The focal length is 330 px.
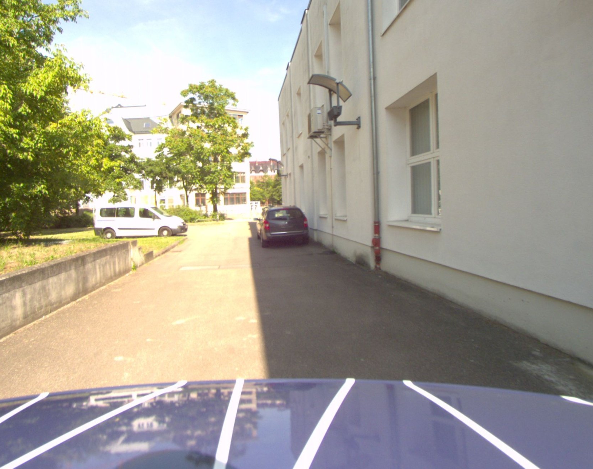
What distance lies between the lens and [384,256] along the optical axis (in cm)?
726

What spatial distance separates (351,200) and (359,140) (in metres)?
1.58

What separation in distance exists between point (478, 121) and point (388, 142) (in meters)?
2.53

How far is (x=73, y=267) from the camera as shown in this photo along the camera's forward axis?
507 centimetres

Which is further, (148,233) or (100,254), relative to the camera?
(148,233)

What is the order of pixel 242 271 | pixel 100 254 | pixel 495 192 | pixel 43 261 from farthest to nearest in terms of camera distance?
1. pixel 242 271
2. pixel 100 254
3. pixel 43 261
4. pixel 495 192

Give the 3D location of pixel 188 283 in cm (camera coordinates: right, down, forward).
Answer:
(-246, 110, 709)

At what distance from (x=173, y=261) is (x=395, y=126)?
24.7ft

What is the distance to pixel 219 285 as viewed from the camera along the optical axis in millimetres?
6881

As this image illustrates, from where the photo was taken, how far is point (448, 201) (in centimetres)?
490

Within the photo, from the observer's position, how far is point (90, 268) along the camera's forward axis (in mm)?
5663

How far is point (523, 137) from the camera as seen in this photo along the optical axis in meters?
3.61

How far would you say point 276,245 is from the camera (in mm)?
13210

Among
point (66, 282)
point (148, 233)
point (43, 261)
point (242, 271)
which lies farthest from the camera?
point (148, 233)

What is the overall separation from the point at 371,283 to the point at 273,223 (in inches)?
197

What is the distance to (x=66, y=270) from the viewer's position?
485cm

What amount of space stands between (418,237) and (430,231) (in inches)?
26.0

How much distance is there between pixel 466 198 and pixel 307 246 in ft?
25.6

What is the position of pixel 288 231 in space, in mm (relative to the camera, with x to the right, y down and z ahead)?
(-367, -121, 11251)

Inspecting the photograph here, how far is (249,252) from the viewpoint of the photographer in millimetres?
11722

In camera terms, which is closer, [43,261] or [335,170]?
[43,261]

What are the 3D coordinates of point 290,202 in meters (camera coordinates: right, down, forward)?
(-0.48, -1.89, 19.59)

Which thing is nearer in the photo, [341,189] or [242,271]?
[242,271]
